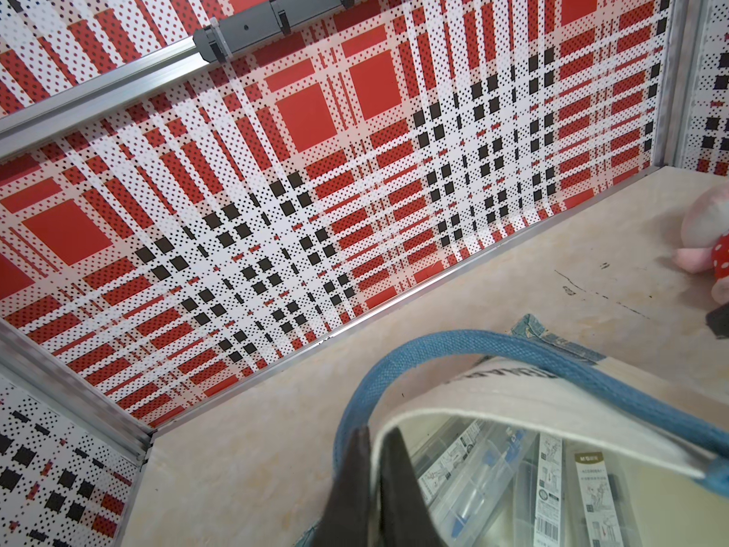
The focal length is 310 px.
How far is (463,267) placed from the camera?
616 millimetres

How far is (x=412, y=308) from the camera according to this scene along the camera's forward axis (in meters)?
0.59

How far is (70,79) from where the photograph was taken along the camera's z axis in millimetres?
366

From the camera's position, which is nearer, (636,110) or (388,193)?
(388,193)

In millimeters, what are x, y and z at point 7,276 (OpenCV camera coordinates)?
(-497, 4, 442)

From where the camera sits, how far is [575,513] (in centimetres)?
26.6

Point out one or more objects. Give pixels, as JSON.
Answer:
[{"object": "blue handle", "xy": [547, 364]}]

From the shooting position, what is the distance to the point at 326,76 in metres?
0.44

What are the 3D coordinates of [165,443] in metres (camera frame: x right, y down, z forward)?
(-0.358, 0.286, 0.566)

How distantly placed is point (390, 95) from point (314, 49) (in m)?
0.13

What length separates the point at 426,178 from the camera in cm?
56.5

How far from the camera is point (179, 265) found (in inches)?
20.12

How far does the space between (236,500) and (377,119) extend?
0.56 m

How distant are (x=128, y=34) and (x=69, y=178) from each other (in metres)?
0.19

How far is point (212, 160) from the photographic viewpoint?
455mm

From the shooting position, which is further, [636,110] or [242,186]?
[636,110]

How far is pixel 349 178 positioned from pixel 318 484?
428 mm

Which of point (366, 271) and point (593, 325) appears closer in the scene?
point (593, 325)
